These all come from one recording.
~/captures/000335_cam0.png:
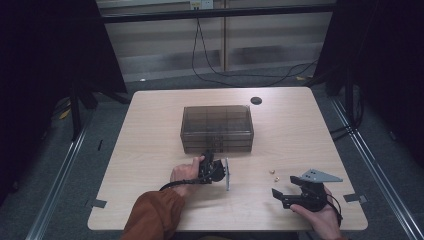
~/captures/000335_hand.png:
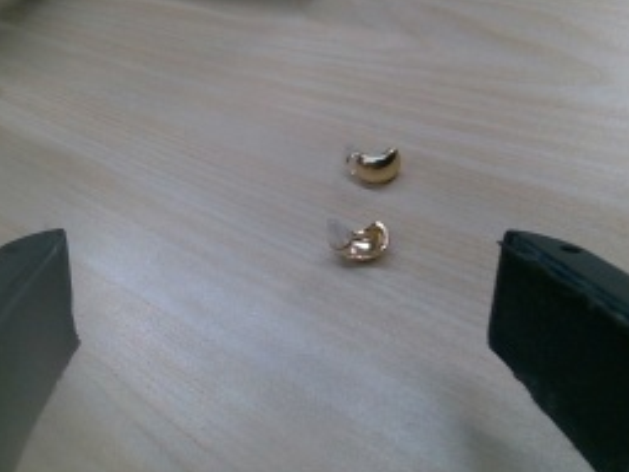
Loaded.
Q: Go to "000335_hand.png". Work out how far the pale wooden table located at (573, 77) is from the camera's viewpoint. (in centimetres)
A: I'd estimate 17.9 cm.
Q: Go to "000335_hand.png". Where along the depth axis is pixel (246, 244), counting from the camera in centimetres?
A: About 15.2 cm.
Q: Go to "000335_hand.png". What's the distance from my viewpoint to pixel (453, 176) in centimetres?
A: Depth: 16.1 cm.
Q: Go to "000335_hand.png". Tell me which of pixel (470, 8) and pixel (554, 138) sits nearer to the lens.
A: The nearer one is pixel (554, 138).
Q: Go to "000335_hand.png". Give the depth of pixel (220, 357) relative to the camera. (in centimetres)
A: Close to 13.3 cm.
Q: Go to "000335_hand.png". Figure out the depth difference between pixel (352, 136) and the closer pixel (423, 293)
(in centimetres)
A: The gap is 3.3 cm.
